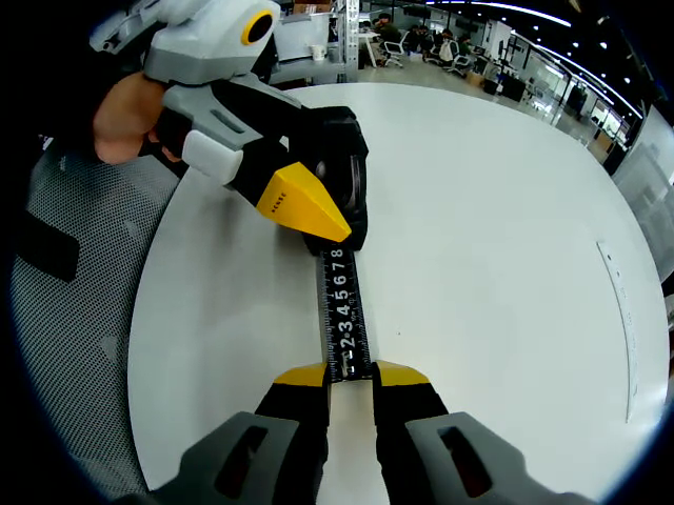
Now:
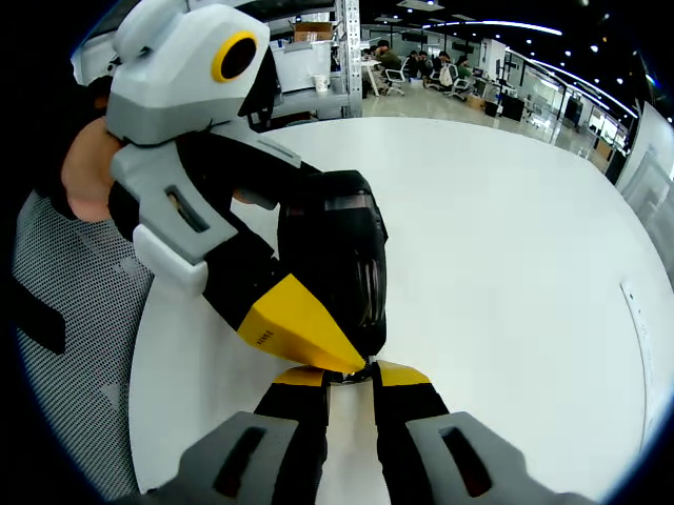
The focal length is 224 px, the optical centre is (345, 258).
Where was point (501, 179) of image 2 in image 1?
[480, 139]
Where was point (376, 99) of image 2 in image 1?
[373, 70]
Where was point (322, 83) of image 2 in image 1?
[319, 53]
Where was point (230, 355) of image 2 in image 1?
[236, 260]
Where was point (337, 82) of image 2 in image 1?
[334, 52]
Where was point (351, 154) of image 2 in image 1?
hidden
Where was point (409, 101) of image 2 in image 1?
[406, 74]
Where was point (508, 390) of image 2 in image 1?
[480, 298]
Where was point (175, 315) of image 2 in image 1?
[186, 238]
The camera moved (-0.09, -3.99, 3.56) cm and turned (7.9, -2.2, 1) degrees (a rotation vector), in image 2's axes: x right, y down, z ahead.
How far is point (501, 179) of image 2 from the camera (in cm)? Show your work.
In image 1: (480, 139)
Lens distortion: too large to triangulate
Depth by eye ≈ 23.6 cm
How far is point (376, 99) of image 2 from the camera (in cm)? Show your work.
In image 1: (373, 70)
Lens distortion: too large to triangulate
Depth by eye ≈ 287.8 cm
